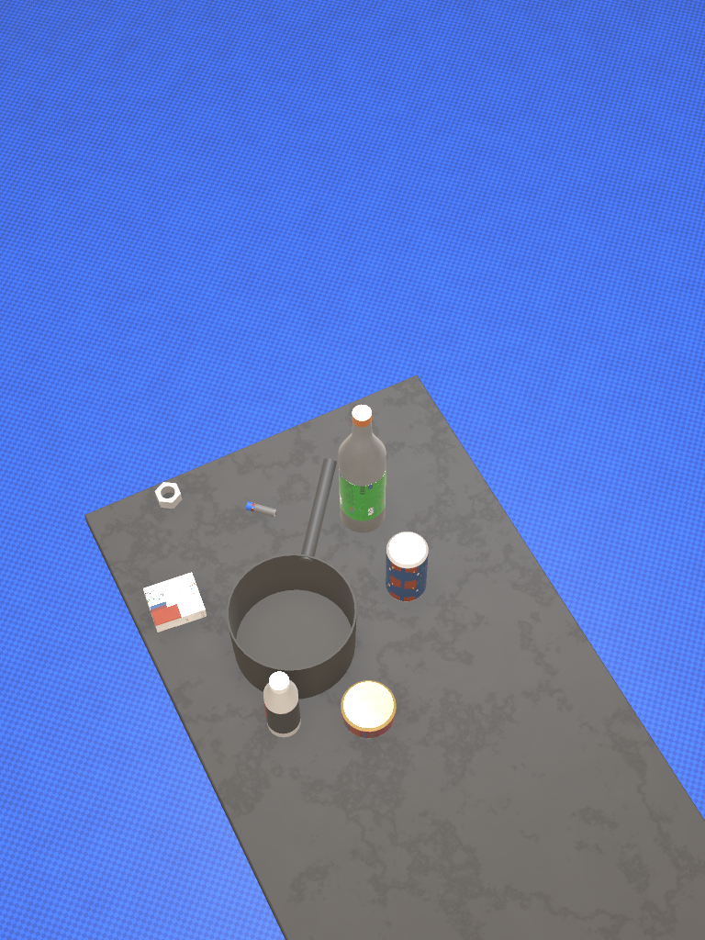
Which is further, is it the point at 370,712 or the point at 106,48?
the point at 106,48

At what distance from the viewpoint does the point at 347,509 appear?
8.271ft

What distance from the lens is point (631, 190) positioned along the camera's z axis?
12.860 feet

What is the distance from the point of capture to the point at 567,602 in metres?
3.302

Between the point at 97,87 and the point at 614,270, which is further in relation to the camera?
the point at 97,87

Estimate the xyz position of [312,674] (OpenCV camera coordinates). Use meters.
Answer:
(-0.061, 0.310, 2.337)

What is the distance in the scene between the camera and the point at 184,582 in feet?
8.172

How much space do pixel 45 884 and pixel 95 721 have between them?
346 millimetres

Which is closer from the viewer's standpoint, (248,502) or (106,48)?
(248,502)

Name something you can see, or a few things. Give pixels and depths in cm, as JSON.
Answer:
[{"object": "battery", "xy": [261, 509], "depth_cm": 257.7}, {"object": "bottle", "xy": [362, 475], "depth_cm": 241.1}]

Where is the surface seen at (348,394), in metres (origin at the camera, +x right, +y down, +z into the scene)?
(-0.010, -0.177, 3.595)

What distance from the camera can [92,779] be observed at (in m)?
3.102

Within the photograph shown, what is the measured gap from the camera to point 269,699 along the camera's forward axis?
7.490ft

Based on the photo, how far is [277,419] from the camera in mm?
3560

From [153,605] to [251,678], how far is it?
0.673ft

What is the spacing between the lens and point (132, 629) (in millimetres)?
3279

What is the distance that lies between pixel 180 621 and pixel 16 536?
3.431ft

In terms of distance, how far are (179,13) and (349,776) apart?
264.4 centimetres
